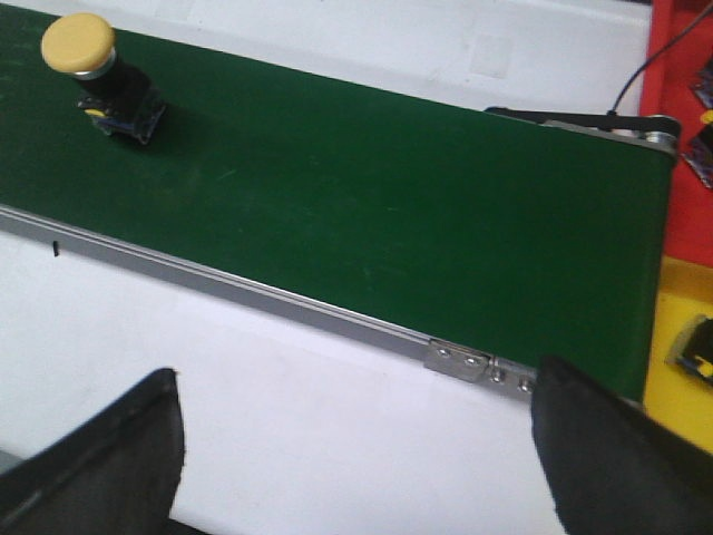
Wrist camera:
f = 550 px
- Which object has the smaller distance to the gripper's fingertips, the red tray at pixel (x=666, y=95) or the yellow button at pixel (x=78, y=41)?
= yellow button
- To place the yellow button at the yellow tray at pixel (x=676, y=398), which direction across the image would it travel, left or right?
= right
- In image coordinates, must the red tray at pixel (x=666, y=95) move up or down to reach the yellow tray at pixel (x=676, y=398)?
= down
